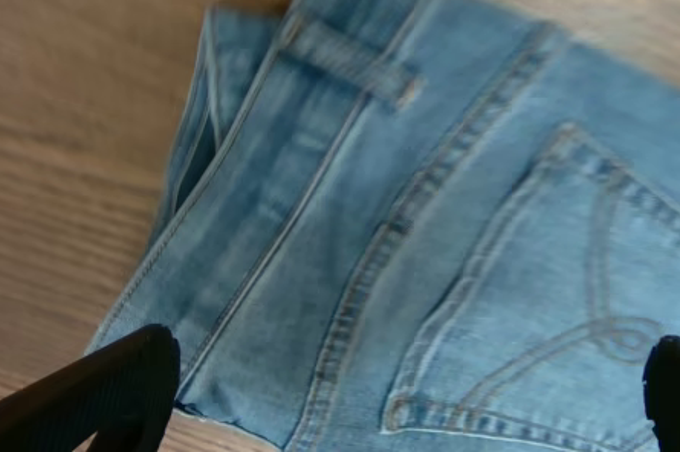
Question: What depth would a depth sensor at the camera report for the denim (inches)?
Answer: 7.9 in

Question: How far to the left or right of where the gripper is pointing is the denim (inches)?
Answer: right by 0.8 in

Question: Is the gap between the fingertips and the back pocket smaller than 9 in?
Answer: yes

